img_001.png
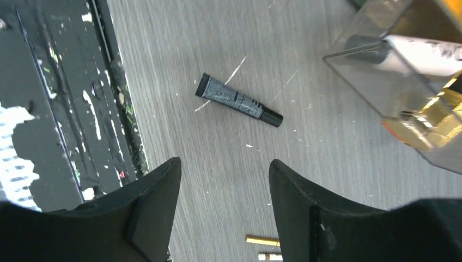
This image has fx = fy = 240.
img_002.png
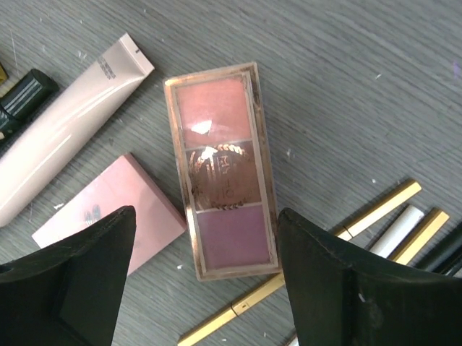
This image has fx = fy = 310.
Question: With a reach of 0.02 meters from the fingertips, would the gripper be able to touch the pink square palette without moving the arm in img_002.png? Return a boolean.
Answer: false

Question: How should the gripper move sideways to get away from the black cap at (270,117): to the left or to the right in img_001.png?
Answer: left

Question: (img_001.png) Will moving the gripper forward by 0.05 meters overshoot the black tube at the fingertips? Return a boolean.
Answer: false

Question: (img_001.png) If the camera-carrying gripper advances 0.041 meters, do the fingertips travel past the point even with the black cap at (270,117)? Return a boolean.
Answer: false

